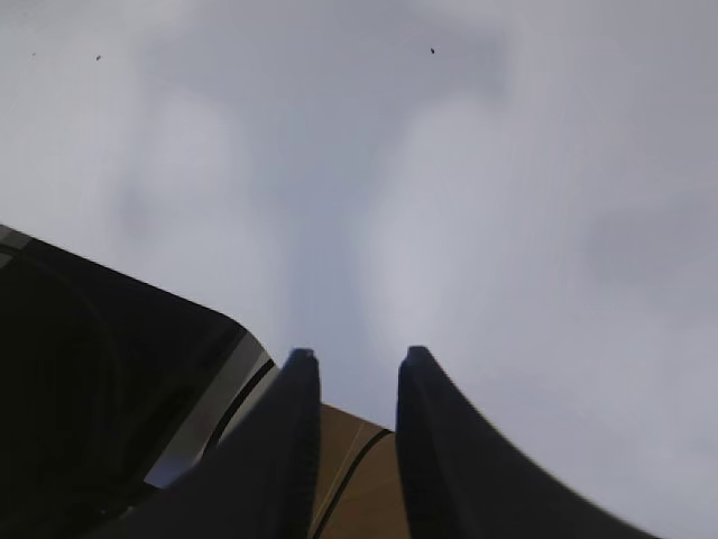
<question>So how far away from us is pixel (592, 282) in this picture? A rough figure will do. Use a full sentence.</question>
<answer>The distance between the lens and pixel (592, 282) is 28 cm.</answer>
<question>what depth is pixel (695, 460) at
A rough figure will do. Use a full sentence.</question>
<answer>Pixel (695, 460) sits 30 cm from the camera.</answer>
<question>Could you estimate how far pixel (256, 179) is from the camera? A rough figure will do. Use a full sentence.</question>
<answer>The distance between the camera and pixel (256, 179) comes out to 27 cm.</answer>
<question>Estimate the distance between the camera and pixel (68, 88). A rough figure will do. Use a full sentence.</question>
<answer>The estimated depth of pixel (68, 88) from the camera is 26 cm.</answer>
